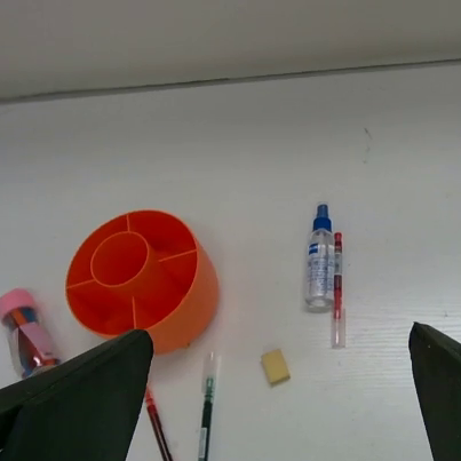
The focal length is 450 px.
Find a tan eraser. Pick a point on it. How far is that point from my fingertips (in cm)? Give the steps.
Where the fingertips would meet: at (279, 336), depth ≈ 14.9 cm
Tan eraser: at (273, 360), depth ≈ 49.1 cm
Forward = object depth - fingertip depth = 49.1 - 14.9 = 34.2 cm
Right of the fingertips ≈ -1.8 cm
Down from the fingertips ≈ 7.1 cm
Total distance = sqrt(forward^2 + right^2 + down^2) = sqrt(34.2^2 + (-1.8)^2 + 7.1^2) = 35.0 cm
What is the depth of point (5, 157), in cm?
70.7
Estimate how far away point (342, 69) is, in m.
0.682
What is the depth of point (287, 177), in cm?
60.4
